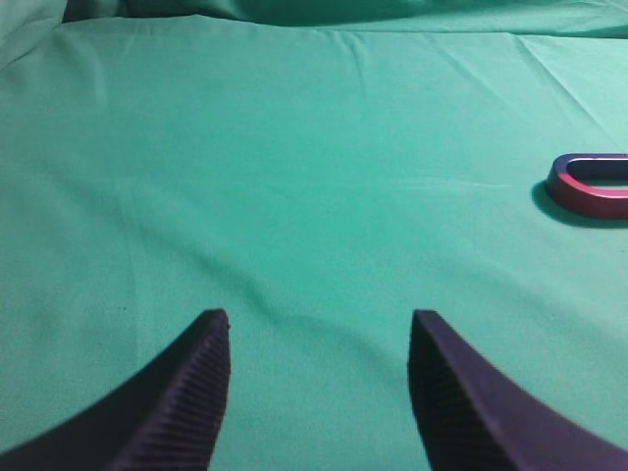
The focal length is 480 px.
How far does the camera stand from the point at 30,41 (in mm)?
503

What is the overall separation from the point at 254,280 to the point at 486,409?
0.678ft

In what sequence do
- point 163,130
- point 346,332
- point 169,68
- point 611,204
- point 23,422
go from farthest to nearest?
point 169,68 → point 163,130 → point 611,204 → point 346,332 → point 23,422

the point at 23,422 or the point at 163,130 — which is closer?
the point at 23,422

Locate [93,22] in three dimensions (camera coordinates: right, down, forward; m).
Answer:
(-0.259, -0.232, 0.572)

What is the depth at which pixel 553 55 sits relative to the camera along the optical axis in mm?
541

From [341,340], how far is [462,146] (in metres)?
0.22

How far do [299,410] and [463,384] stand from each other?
0.485ft

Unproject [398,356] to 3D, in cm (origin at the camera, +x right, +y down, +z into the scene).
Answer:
(4.2, 6.8, 23.9)

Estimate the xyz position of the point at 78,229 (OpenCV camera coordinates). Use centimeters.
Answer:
(-14.4, 0.6, 29.8)

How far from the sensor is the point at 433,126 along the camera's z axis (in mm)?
416

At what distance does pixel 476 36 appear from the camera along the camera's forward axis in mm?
577

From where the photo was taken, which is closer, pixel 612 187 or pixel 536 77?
pixel 612 187

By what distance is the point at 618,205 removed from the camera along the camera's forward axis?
32.2 centimetres

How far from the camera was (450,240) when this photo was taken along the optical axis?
0.30 meters

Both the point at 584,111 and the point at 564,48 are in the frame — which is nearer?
the point at 584,111

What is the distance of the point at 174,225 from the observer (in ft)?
1.00

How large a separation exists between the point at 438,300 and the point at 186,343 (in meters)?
0.20

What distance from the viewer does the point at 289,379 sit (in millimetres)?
228

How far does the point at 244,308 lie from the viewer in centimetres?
25.8

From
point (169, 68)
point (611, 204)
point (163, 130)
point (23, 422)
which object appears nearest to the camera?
point (23, 422)

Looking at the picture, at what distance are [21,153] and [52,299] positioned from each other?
0.505 ft

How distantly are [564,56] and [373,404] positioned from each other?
485 mm
